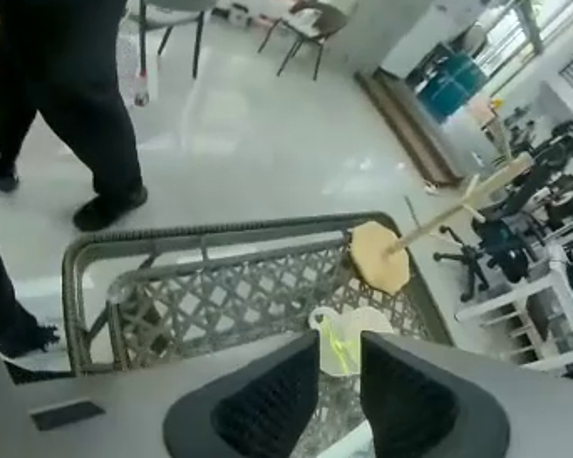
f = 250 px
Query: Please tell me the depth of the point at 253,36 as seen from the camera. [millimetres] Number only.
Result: 2256
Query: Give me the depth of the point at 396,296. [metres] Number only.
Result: 0.477
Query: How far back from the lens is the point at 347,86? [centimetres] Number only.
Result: 250.4
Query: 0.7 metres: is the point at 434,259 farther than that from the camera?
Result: yes
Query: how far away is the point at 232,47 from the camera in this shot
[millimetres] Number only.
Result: 1971
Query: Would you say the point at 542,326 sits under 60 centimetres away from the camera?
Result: no
